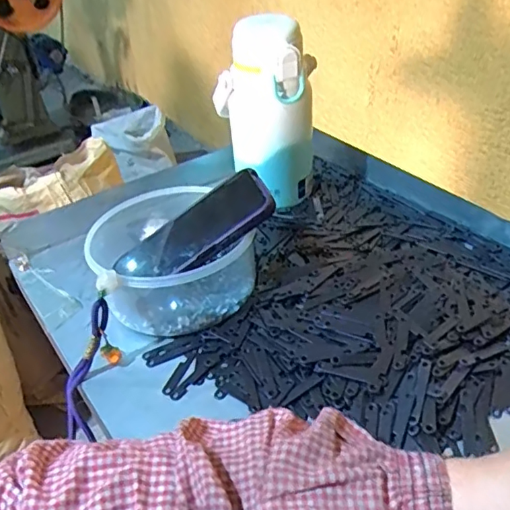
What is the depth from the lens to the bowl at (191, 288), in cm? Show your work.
Edges: (84, 256), (254, 256)
Real size across the view ≈ 15.9 cm
Apparent size = 254 − 84 = 170 px
Focal length ≈ 540 px
Distance = focal length × real size ÷ apparent size = 540 × 15.9 ÷ 170 = 50.5 cm
